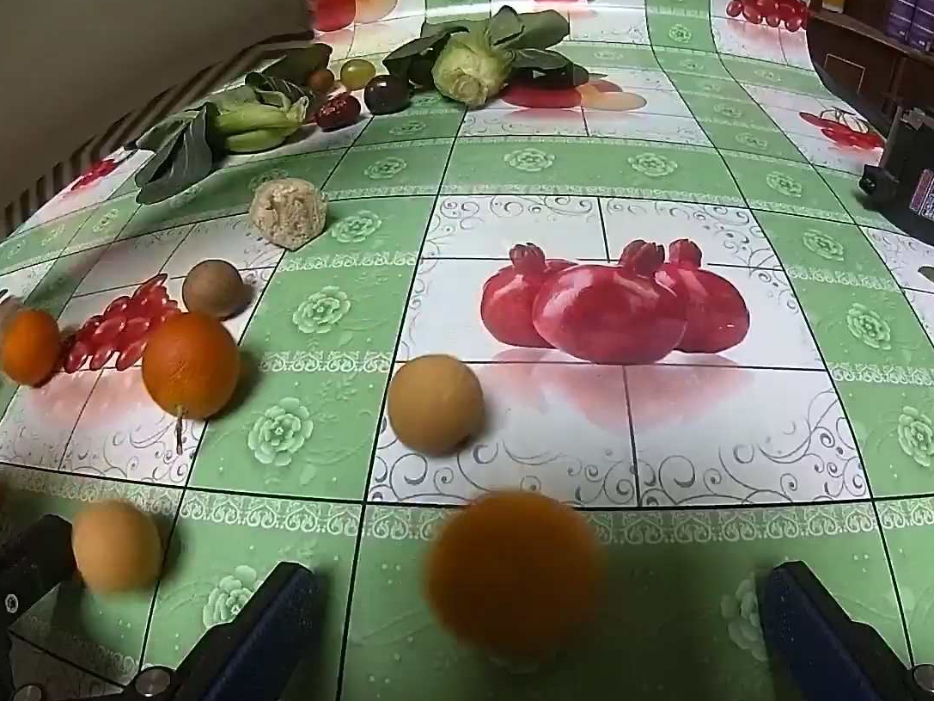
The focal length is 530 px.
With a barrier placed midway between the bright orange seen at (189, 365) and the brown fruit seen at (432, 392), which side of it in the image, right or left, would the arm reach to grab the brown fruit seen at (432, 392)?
right
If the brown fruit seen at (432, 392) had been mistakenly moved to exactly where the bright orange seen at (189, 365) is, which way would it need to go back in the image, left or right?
right
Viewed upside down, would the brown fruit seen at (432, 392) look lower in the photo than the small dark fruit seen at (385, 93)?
no
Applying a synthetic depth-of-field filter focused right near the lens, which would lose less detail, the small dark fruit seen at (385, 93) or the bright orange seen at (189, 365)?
the bright orange
